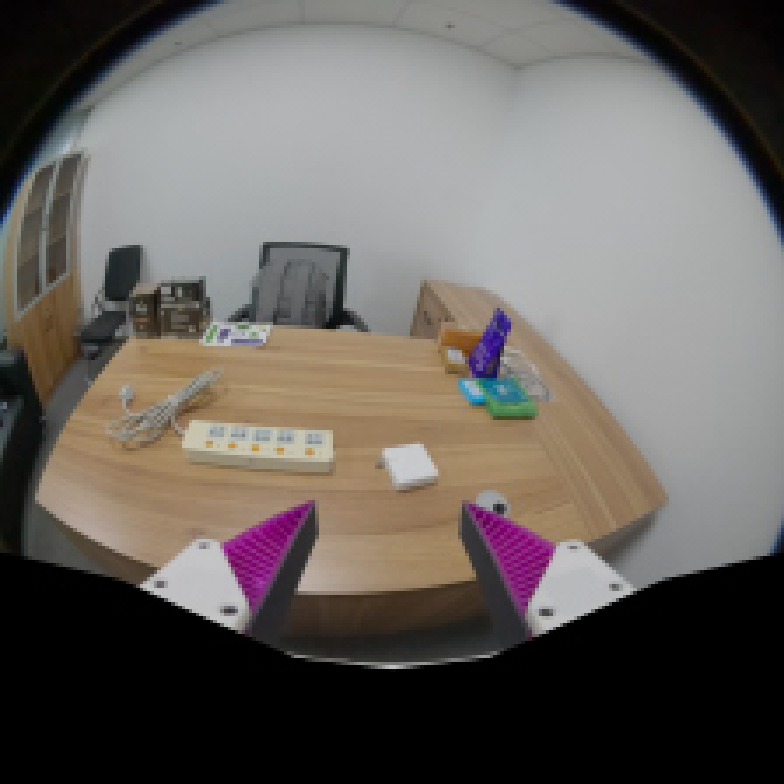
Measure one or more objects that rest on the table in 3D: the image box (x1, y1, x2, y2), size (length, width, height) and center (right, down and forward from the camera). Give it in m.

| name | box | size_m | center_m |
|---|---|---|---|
| white power strip | [182, 420, 332, 472] | [0.264, 0.073, 0.036] | [-0.230, 0.097, 0.474] |
| white square box | [382, 444, 438, 490] | [0.081, 0.080, 0.029] | [0.028, 0.132, 0.520] |

